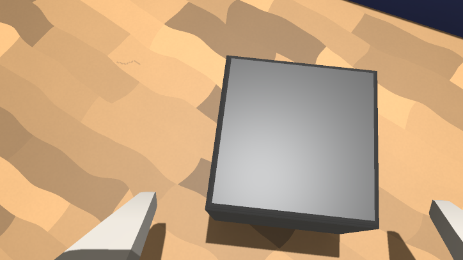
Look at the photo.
Tell me whether the jaws would still fall short of point (66, 134) once pushed 7 centimetres along their axis.
=> No.
By how much, and which way, is point (66, 134) off to the side of the gripper? Give it in centimetres. Write numbers in words.
=> Seven centimetres to the left.
Does point (375, 81) lie on the left-hand or right-hand side of the gripper?
=> Right.
